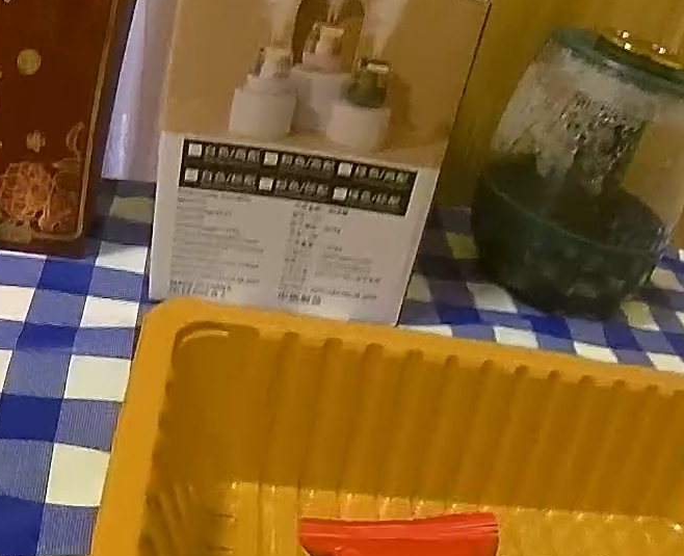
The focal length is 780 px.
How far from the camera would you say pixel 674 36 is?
0.511m

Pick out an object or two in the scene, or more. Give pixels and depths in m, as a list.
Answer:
- orange tray (436, 382): 0.295 m

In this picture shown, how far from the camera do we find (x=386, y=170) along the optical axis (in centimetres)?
36.9

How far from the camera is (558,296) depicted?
1.515ft

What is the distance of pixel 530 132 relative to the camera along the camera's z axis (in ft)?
1.425

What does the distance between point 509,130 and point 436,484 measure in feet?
0.755

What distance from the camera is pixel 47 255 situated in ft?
1.324

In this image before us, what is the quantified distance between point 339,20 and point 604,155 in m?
0.173

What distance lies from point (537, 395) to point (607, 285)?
181mm

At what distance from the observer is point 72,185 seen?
386mm

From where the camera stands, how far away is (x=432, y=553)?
0.482 ft

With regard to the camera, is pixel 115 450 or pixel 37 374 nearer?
pixel 115 450

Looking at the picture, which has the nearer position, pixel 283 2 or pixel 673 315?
pixel 283 2

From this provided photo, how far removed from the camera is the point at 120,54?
368mm

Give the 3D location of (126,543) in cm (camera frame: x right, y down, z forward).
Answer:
(-5.7, 6.7, 18.8)

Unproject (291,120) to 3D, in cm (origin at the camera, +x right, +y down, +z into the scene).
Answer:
(-2.4, -7.3, 35.2)

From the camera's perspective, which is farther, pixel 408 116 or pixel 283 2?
pixel 408 116

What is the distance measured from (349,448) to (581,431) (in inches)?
3.84
